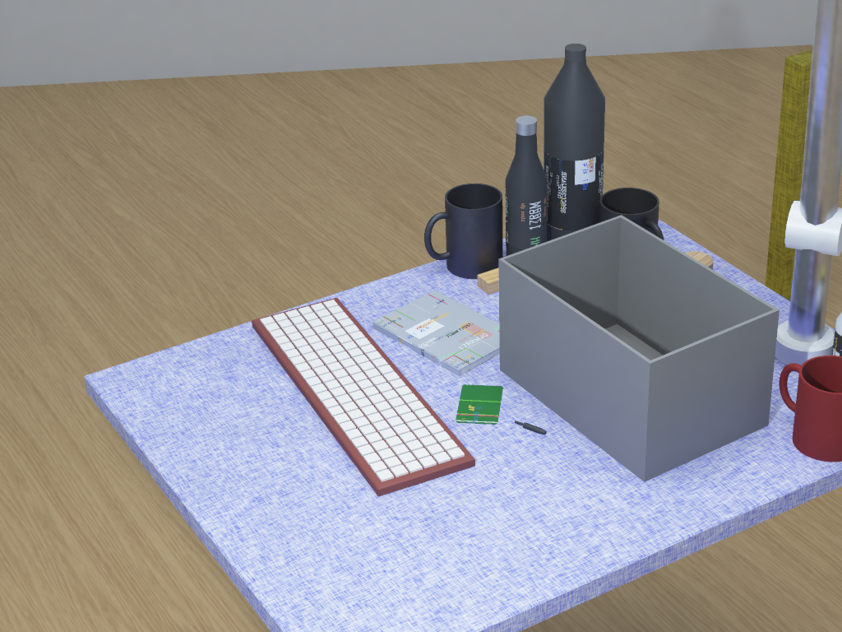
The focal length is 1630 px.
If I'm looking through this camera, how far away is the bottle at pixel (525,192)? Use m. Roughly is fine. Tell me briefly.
2.3m or so.

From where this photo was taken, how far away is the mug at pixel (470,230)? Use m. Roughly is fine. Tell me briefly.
It's roughly 2.3m from the lens.

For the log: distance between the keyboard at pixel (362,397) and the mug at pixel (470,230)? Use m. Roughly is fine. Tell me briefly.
0.4m or so.

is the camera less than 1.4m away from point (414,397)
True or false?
False.

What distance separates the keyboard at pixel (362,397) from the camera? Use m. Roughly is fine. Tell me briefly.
About 2.1m.

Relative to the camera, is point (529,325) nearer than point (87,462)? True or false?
True.

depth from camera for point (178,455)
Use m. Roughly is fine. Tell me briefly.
It's roughly 2.0m from the lens.

